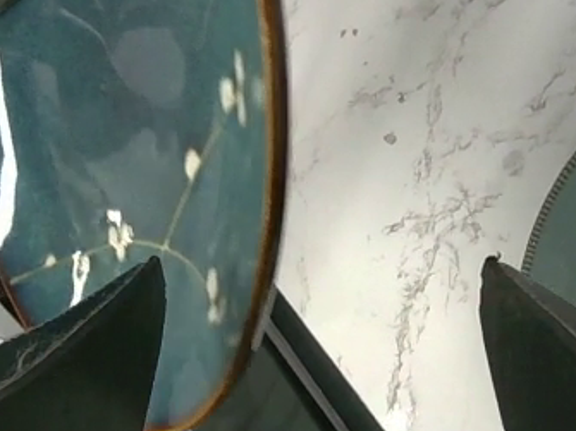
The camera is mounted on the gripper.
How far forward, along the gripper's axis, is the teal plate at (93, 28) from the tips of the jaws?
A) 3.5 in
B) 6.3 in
A
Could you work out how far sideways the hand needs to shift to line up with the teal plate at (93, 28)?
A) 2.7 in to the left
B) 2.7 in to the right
A
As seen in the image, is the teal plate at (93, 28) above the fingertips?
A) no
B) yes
B
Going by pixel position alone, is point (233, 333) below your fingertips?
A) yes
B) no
A
